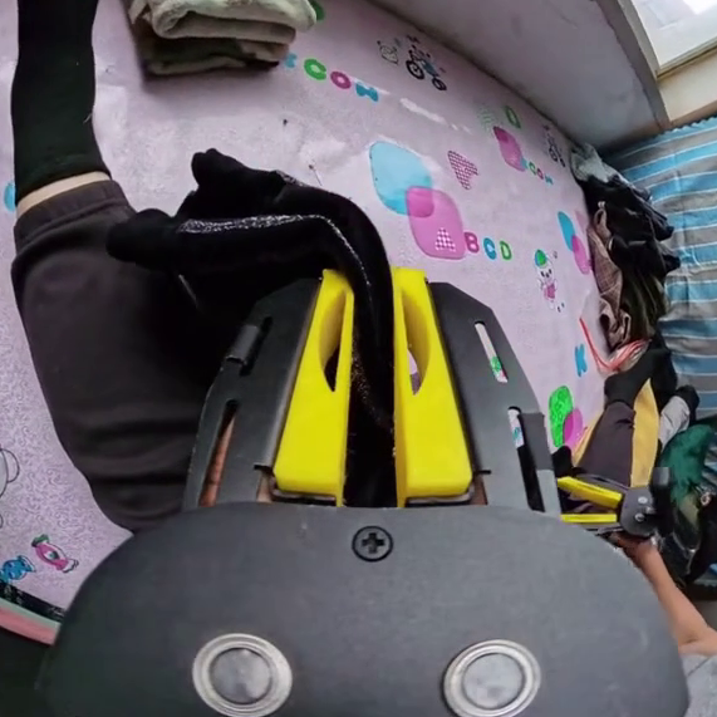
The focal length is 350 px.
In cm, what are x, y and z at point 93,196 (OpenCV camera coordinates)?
(-23.3, -12.6, 23.3)

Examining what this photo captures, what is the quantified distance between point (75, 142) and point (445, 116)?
791 mm

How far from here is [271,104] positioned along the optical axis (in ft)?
1.451

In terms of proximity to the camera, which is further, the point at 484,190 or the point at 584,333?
the point at 584,333

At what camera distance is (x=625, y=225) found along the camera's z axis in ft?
3.410

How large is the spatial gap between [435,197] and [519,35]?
770 millimetres

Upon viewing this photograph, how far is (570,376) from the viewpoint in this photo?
90.6 centimetres

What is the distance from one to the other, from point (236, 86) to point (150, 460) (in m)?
0.513

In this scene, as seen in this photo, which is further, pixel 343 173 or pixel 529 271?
pixel 529 271

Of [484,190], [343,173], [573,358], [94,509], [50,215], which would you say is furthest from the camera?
[573,358]

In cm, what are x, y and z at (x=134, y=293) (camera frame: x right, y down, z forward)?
(-17.6, -4.3, 24.4)

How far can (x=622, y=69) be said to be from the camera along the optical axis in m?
0.804

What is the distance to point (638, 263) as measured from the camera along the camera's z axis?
1047 millimetres

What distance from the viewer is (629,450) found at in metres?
0.834

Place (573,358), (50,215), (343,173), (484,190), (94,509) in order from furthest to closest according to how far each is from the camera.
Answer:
(573,358) > (484,190) > (343,173) > (94,509) > (50,215)

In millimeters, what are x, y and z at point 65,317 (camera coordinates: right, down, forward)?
(-219, -18, 212)

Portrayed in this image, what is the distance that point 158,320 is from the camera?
0.252m

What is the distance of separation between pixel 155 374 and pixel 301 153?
0.398 metres

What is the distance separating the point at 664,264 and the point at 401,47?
4.029ft

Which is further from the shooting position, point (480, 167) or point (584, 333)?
point (584, 333)

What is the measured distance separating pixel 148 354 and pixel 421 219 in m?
0.520

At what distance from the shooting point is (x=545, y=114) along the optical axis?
1159 mm

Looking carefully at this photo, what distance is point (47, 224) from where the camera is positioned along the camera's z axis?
0.202 m
